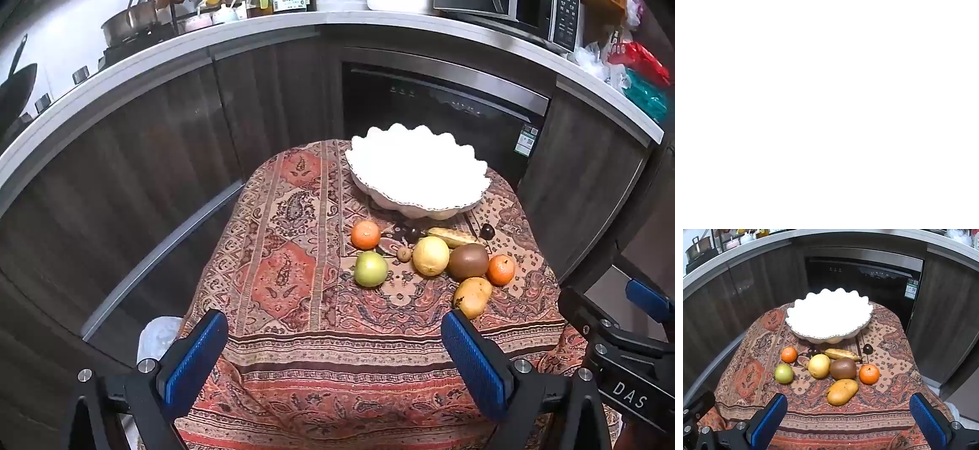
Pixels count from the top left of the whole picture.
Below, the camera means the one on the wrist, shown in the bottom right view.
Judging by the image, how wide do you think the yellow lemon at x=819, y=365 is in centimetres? 5.3 centimetres
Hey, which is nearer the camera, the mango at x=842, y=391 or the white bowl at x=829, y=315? The mango
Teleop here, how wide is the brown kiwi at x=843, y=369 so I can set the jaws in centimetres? 6.3 centimetres
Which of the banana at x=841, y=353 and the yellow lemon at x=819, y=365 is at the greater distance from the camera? The banana
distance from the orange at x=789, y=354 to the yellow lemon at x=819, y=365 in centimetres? 10.7 centimetres
